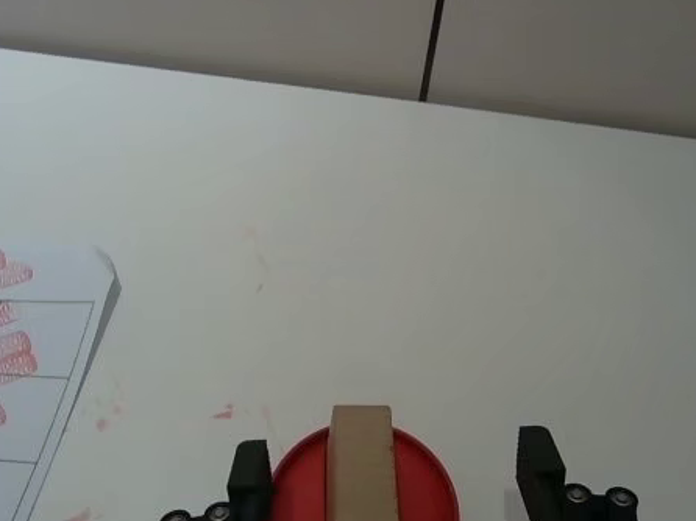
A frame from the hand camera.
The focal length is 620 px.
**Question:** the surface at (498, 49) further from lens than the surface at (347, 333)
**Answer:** yep

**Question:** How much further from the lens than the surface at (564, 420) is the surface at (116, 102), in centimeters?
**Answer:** 11 cm

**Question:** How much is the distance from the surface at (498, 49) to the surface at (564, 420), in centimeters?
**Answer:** 23 cm

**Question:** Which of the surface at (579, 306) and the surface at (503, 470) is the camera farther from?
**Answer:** the surface at (579, 306)

